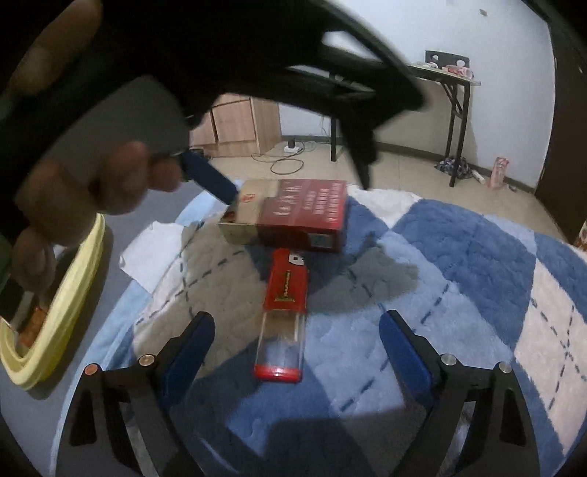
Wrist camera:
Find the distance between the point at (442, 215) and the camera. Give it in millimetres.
165 mm
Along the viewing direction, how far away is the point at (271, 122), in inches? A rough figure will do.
61 in
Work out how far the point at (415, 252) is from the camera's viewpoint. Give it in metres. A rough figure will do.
0.15 m
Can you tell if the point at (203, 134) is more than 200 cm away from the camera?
no
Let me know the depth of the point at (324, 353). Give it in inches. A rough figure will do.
5 in
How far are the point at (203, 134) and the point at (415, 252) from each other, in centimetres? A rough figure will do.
183 cm
